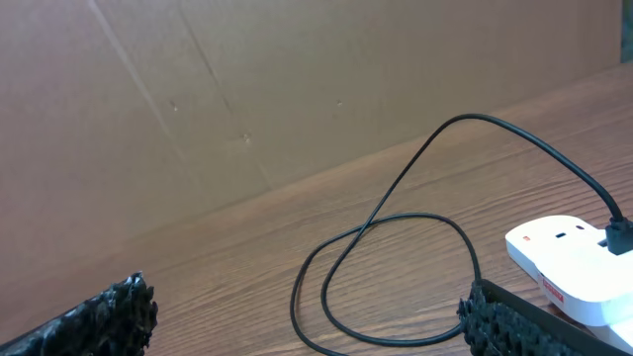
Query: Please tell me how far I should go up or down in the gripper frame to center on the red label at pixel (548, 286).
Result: Down by 9.7 centimeters.
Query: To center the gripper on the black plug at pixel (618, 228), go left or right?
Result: right
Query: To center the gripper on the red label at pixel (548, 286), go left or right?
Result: right
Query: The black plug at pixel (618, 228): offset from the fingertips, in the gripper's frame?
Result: Right by 18.9 centimeters, down by 4.1 centimeters and forward by 9.6 centimeters.
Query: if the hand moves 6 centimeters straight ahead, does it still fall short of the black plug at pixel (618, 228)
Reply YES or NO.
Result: YES.
